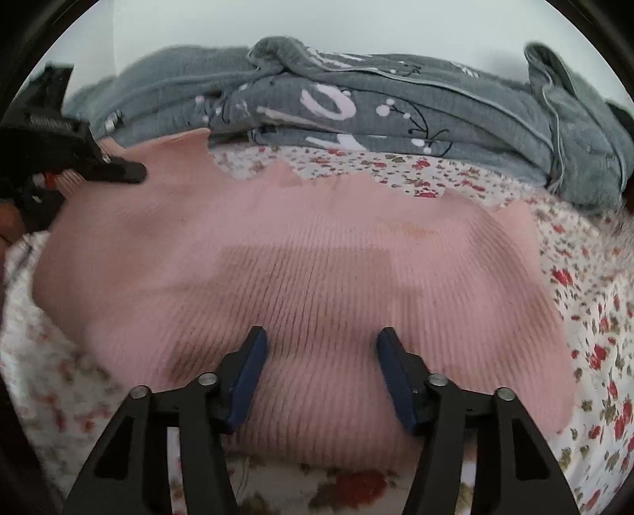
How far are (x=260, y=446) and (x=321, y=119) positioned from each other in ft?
1.403

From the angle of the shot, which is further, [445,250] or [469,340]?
[445,250]

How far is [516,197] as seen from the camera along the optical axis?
0.276 meters

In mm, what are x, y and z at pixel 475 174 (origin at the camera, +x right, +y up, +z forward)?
(250, 155, 318)

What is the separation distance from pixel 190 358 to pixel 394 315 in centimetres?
11.1

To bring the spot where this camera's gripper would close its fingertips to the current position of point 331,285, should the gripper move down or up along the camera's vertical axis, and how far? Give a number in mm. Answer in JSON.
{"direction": "up", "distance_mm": 27}

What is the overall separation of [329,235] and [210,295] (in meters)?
0.095

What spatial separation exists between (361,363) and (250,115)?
1.448ft

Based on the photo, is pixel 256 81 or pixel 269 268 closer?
pixel 269 268

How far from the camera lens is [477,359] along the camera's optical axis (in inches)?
3.99

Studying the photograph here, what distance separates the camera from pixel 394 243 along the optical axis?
171 millimetres

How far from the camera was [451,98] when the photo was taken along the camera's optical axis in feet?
0.941

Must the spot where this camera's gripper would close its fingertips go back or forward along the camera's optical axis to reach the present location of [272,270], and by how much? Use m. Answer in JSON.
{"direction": "forward", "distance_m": 0.024}

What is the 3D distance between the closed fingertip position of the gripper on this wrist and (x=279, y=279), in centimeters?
4.5

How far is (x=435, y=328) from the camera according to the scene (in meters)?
0.119

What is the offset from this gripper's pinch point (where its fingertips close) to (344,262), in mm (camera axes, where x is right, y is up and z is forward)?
(14, 42, 29)

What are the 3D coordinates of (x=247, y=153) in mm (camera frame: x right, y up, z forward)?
(-131, 208, 388)

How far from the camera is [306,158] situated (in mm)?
361

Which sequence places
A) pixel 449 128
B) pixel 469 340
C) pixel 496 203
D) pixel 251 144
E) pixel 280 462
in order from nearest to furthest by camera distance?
pixel 280 462, pixel 469 340, pixel 496 203, pixel 449 128, pixel 251 144

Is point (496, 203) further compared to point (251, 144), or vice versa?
point (251, 144)

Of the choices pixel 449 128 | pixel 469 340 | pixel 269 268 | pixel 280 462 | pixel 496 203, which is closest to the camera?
pixel 280 462

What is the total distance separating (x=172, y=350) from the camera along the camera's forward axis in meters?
0.108

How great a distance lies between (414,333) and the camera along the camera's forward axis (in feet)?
0.391

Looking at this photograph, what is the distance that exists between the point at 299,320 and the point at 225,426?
73 mm

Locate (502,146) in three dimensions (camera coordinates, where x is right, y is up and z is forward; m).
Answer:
(0.334, 0.228, 0.315)

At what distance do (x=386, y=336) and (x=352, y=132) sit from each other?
1.216 ft

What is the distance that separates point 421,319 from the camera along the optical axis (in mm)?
125
